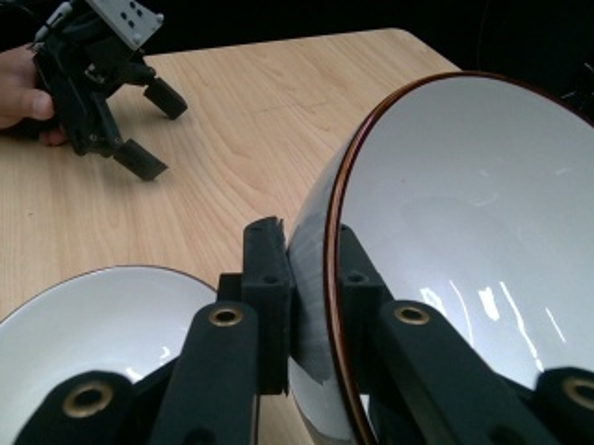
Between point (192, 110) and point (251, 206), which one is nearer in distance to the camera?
point (251, 206)

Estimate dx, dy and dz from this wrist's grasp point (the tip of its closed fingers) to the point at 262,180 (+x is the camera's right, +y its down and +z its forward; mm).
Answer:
(-31, -44, 252)

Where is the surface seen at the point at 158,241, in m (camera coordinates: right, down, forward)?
(-0.107, 0.015, 0.302)

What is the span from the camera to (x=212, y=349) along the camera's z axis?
0.202 ft

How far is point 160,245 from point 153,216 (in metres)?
0.032

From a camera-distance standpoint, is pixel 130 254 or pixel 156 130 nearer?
pixel 130 254

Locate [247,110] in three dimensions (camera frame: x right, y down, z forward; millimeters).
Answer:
(-54, -122, 436)

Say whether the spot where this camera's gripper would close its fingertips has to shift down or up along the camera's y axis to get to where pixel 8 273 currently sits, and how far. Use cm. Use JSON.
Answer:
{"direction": "down", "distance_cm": 2.9}

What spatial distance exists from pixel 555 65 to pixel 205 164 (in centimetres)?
128.2

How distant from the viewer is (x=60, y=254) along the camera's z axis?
11.07 inches

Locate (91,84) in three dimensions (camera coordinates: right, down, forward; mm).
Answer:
(-159, -108, 300)

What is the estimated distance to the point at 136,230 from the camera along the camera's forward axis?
1.004 feet

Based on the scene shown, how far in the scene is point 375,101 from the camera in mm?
481

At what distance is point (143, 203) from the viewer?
327mm

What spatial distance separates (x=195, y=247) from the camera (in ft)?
1.001

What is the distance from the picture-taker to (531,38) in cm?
122.0

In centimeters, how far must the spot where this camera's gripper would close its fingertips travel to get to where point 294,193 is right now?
24.8

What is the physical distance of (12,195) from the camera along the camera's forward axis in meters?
0.310

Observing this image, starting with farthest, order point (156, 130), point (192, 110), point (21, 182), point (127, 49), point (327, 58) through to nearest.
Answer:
point (327, 58) → point (192, 110) → point (156, 130) → point (21, 182) → point (127, 49)

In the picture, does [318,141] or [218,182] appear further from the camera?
[318,141]

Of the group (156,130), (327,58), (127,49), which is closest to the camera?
(127,49)

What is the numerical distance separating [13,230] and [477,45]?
1.407 meters

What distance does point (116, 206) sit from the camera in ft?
1.046

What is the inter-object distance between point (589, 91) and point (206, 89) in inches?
69.07

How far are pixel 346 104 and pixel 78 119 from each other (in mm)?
289

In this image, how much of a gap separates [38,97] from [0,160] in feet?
0.293

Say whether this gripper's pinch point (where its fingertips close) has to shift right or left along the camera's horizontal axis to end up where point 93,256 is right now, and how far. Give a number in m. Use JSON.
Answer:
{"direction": "left", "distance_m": 0.149}
